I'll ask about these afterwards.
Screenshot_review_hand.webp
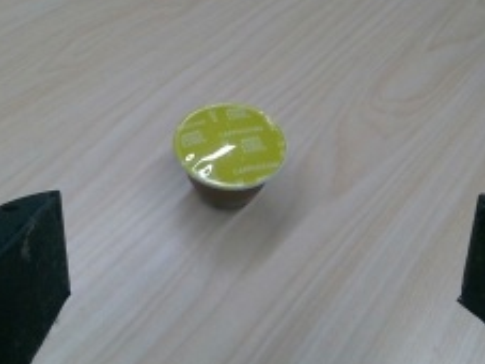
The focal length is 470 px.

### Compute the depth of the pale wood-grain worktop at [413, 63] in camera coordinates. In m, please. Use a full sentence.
The depth at the pale wood-grain worktop at [413, 63] is 0.332 metres.

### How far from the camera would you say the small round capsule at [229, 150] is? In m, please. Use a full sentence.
The distance between the lens and the small round capsule at [229, 150] is 0.216 metres.

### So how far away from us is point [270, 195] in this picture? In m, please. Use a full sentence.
Relative to the camera, point [270, 195] sits at a depth of 0.250 metres.

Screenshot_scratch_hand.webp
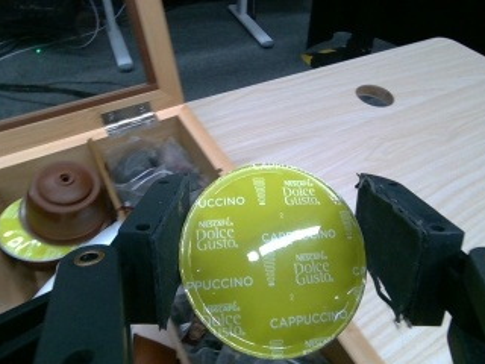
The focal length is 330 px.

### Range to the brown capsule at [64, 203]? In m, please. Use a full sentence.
From the viewpoint of this photo, the brown capsule at [64, 203] is 0.188 metres away.

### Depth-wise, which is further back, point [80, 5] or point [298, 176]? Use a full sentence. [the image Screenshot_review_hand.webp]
Of point [80, 5] and point [298, 176], the more remote from the camera is point [80, 5].

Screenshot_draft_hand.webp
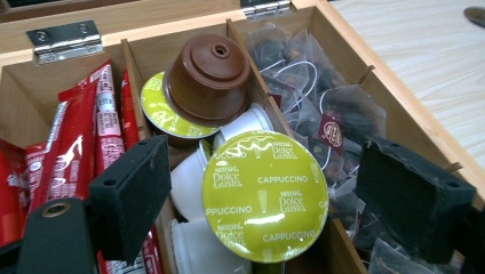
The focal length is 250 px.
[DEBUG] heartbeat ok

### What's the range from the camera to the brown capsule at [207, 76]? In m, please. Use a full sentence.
The brown capsule at [207, 76] lies at roughly 0.125 metres from the camera.

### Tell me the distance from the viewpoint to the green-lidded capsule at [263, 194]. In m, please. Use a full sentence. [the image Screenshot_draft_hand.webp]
The distance between the camera and the green-lidded capsule at [263, 194] comes out to 0.099 metres.

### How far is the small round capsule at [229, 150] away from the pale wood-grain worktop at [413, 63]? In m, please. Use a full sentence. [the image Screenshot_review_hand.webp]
The straight-line distance between the small round capsule at [229, 150] and the pale wood-grain worktop at [413, 63] is 0.185 metres.

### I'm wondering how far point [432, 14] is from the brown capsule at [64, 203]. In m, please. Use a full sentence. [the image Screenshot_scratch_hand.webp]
Point [432, 14] lies at a distance from the brown capsule at [64, 203] of about 1.439 metres.

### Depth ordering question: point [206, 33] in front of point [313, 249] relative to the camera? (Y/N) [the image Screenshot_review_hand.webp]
N

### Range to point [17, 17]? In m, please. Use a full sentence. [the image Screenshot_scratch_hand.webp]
By my estimate, point [17, 17] is 1.805 metres from the camera.

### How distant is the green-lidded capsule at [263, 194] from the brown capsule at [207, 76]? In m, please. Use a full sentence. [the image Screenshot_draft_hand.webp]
The distance from the brown capsule at [207, 76] to the green-lidded capsule at [263, 194] is 0.065 metres.

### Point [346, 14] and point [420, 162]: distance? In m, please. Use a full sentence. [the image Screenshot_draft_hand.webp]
The estimated distance from point [420, 162] to point [346, 14] is 0.299 metres.

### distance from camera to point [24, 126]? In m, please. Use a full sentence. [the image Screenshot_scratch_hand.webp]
Measured from the camera, point [24, 126] is 0.230 metres away.

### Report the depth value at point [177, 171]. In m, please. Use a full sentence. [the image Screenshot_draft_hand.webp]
The camera sees point [177, 171] at a depth of 0.144 metres.

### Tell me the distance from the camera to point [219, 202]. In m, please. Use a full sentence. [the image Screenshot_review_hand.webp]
Looking through the camera, point [219, 202] is about 0.227 metres away.

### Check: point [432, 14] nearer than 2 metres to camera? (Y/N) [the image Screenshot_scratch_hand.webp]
Y

